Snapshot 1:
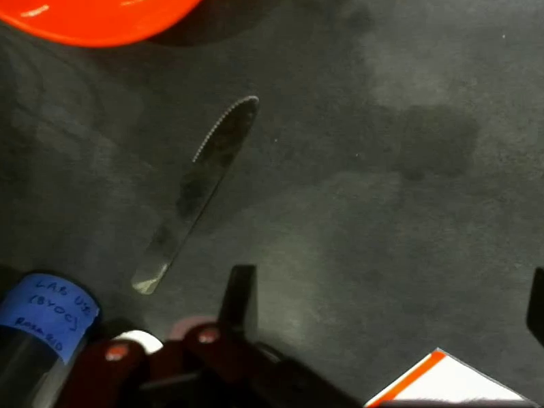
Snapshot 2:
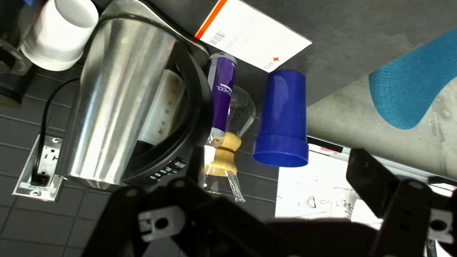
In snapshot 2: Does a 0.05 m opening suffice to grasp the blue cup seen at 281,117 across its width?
no
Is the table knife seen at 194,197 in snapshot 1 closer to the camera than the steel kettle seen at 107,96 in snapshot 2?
yes
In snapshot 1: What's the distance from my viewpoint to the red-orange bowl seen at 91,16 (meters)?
about 0.196 m
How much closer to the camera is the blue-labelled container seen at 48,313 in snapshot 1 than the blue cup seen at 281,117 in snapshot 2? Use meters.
0.096 m
